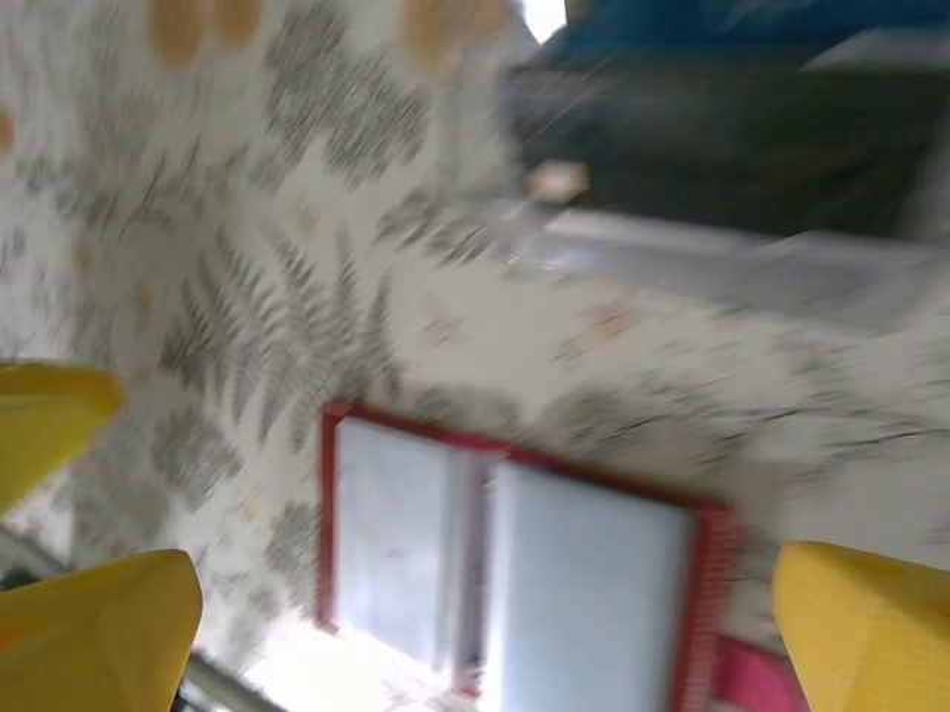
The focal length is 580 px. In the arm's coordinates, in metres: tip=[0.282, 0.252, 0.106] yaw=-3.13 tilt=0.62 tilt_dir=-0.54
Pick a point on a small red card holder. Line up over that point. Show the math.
Small red card holder: at (717, 527)
Going straight down, the gripper lands at: (648, 437)
Offset right in the image ≈ 0.022 m
Offset up in the image ≈ -0.021 m
Image right, in the arm's axes = (cos(yaw), sin(yaw)) = (cos(-3.13), sin(-3.13)) = (-1.000, -0.012)
Image up, in the arm's axes = (-sin(yaw), cos(yaw)) = (0.012, -1.000)
Move = offset right × image right + offset up × image up = 0.022 × (-1.000, -0.012) + (-0.021) × (0.012, -1.000) = (-0.022, 0.021) m
Target = tip + move = (0.282, 0.252) + (-0.022, 0.021) = (0.260, 0.273) m
Distance to move = √((-0.022)² + 0.021²) = 0.030 m
Lined up before moving (within 0.02 m)? 0.030 ≥ 0.02, so no
